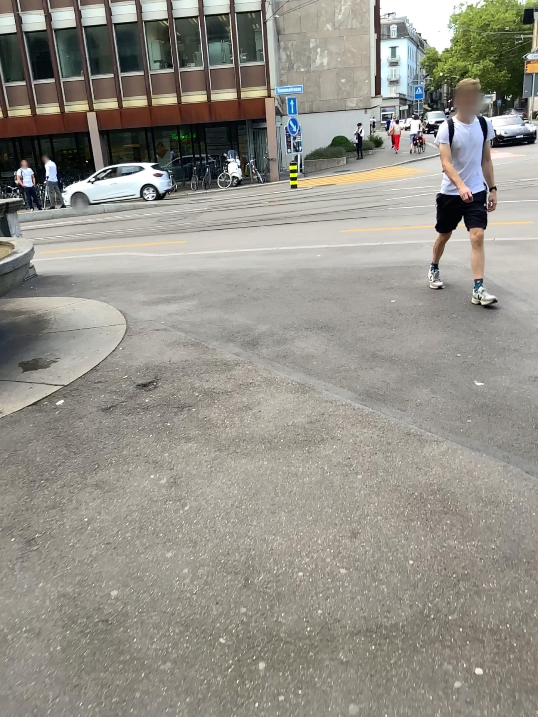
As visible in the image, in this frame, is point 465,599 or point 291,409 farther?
point 291,409

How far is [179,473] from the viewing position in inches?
116

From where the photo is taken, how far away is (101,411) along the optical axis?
374cm

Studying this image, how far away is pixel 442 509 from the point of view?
8.21ft

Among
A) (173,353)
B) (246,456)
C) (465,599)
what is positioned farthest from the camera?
(173,353)

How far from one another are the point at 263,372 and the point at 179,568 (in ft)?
6.75

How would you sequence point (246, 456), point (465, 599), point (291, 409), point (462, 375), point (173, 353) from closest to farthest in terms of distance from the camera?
point (465, 599)
point (246, 456)
point (291, 409)
point (462, 375)
point (173, 353)

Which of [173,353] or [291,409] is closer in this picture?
[291,409]

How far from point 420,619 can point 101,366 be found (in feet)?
10.5

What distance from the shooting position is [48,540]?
249 centimetres

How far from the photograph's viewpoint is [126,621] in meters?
2.02

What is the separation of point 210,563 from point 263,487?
0.56m

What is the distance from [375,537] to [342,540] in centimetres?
13

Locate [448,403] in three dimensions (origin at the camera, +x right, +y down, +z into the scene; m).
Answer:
(1.05, 0.31, 3.47)

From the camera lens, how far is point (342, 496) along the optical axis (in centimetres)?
266

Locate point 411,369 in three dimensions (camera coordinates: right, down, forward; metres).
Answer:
(0.97, 0.13, 4.01)

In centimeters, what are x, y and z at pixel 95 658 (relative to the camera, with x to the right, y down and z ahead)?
(-55, 97, 188)

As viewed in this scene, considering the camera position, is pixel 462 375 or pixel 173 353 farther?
pixel 173 353

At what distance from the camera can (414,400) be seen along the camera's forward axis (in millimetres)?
3555

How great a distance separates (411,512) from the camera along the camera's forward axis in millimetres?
2496

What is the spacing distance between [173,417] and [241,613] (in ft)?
5.58

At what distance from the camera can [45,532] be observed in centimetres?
255

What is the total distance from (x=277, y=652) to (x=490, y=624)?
689 millimetres
